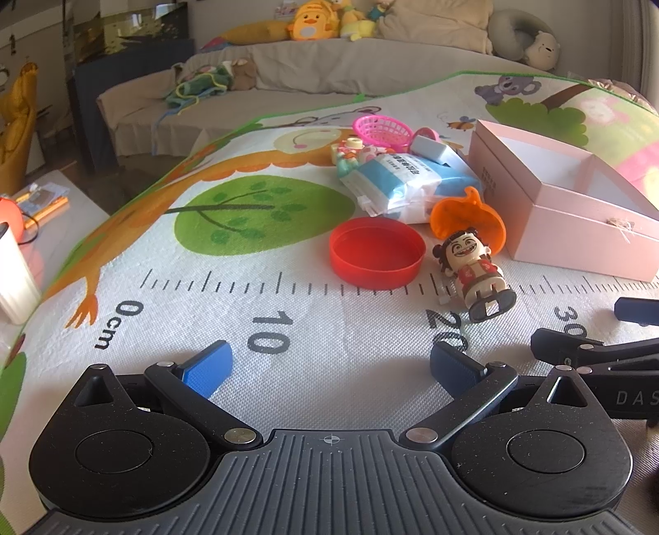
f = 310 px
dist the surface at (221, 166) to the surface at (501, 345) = 359 millimeters.
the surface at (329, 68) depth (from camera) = 1200 millimeters.
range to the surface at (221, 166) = 358 millimeters.
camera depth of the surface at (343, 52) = 1125 millimeters.
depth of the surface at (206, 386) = 107 millimeters.
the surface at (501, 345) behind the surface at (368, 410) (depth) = 26 millimeters.
